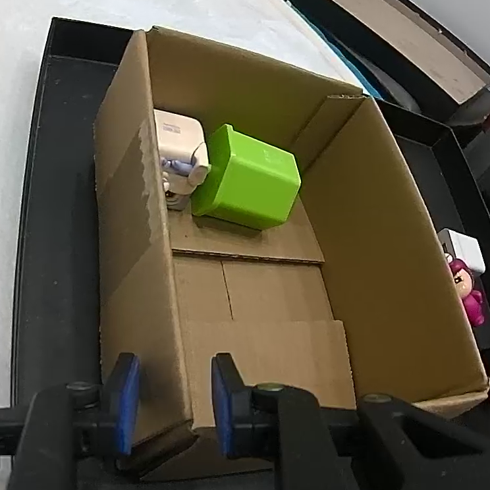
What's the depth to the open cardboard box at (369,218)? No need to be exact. 283 millimetres
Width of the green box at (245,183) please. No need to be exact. 55 millimetres
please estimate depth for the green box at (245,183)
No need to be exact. 275 millimetres
